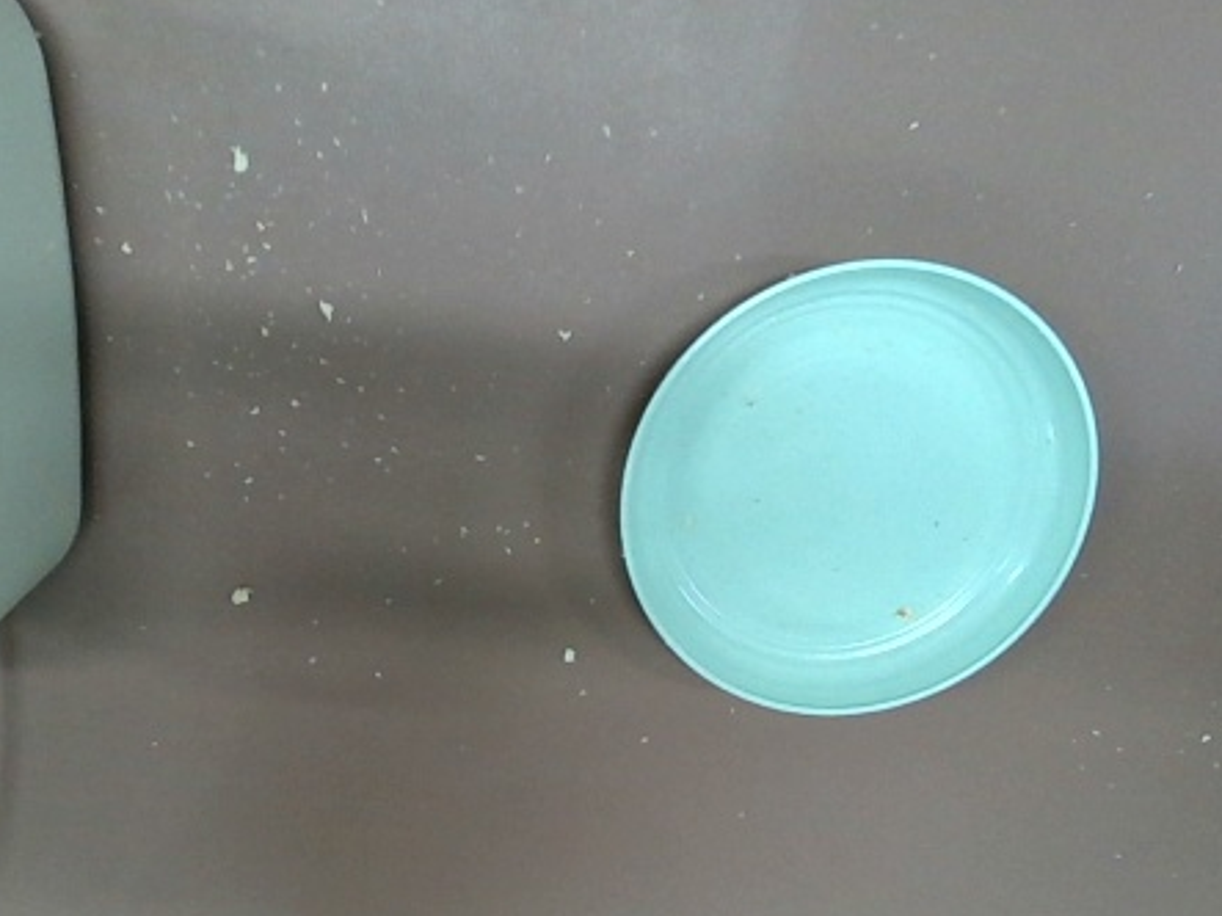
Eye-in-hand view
I'm about to grab the crumb-dotted blue plate. How wide is it?
202 millimetres
Please report the distance between the lens and the crumb-dotted blue plate.
462 millimetres
